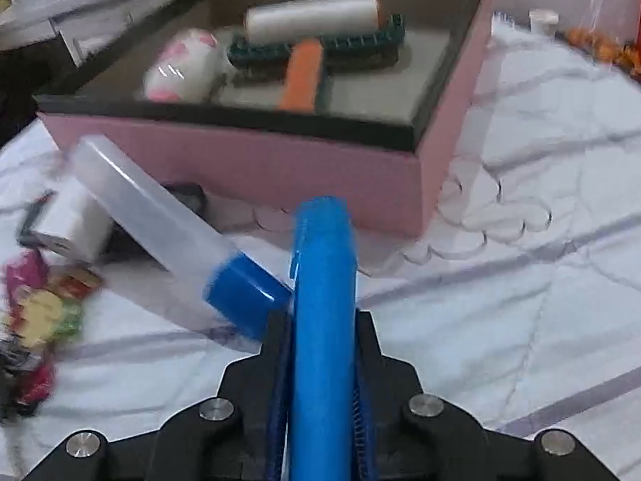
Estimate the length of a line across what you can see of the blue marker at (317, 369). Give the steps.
Real size ≈ 1.3 cm
Edge pixels: (293, 369), (353, 371)
Size in the image = √((353 − 293)² + (371 − 369)²) = 60 px
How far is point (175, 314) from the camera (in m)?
0.18
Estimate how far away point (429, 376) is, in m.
0.14
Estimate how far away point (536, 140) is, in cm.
21.6
